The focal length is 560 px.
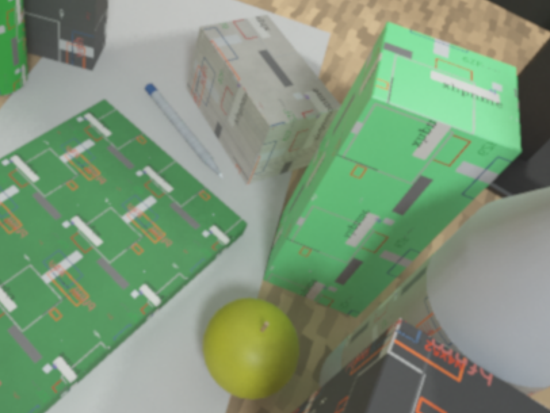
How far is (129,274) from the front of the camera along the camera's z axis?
38.6cm

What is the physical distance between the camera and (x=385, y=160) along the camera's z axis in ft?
1.025

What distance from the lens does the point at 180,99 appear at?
1.689ft

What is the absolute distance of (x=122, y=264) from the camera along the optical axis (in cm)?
38.9

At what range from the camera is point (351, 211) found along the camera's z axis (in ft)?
1.153

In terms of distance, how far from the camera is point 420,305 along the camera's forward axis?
0.292 metres

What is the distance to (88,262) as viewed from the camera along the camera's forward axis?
382mm

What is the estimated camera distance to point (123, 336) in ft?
1.201

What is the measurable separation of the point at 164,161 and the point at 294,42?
24.1cm

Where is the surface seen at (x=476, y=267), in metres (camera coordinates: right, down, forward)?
(0.082, 0.024, 0.255)

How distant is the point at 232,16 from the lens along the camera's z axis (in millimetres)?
606

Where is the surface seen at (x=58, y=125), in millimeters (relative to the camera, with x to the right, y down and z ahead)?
(-177, -67, 438)

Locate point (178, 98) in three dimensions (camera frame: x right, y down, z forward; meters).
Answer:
(-0.092, -0.102, 0.515)
